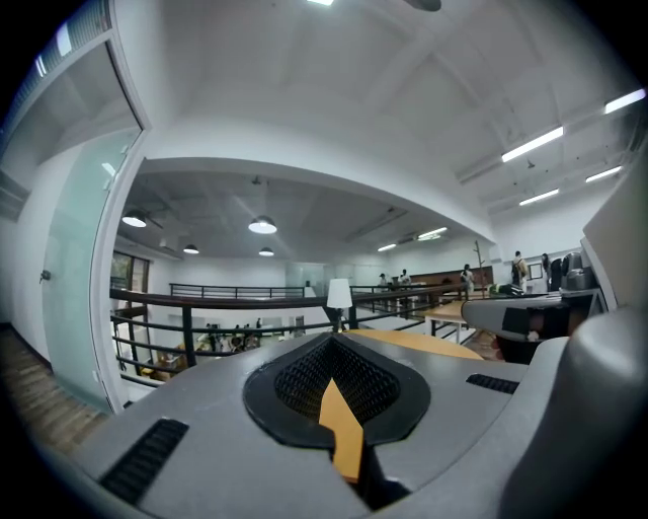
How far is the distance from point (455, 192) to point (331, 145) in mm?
3017

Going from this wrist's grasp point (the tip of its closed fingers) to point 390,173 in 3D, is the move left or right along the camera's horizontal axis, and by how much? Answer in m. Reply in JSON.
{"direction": "right", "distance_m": 0.812}

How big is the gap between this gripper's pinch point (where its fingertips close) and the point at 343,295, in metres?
0.824

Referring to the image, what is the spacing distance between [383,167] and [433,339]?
6.464 ft

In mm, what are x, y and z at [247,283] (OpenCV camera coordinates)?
(-3358, 1060, 5911)

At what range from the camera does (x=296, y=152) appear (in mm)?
1332

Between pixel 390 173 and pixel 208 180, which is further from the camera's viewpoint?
pixel 208 180

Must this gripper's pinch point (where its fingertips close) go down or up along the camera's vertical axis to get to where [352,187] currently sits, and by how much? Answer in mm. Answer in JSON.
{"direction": "up", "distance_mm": 839}

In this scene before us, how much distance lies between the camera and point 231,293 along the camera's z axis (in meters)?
5.656

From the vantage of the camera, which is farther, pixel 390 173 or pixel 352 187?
pixel 390 173

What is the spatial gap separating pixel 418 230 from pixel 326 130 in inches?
232.65

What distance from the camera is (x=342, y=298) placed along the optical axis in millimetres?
904

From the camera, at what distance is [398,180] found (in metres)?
1.846

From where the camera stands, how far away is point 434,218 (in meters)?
2.305

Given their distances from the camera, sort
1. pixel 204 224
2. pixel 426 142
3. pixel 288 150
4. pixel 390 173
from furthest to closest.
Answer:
pixel 204 224, pixel 426 142, pixel 390 173, pixel 288 150

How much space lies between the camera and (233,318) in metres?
5.689

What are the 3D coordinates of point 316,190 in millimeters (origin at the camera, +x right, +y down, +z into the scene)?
(-309, -1743, 3753)

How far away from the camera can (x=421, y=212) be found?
2.127m

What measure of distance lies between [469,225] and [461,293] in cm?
148.7

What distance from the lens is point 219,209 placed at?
4096 mm

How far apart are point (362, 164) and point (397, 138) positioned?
1362 mm

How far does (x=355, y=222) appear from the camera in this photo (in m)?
5.714

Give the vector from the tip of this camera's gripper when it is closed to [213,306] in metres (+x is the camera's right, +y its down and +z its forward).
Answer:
(-0.833, 0.297, 0.813)

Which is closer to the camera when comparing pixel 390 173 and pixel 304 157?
pixel 304 157

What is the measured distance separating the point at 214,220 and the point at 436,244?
8.804 metres

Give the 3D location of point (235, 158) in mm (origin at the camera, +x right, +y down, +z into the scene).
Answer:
(-811, -867, 1084)

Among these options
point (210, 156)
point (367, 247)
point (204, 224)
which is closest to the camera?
point (210, 156)
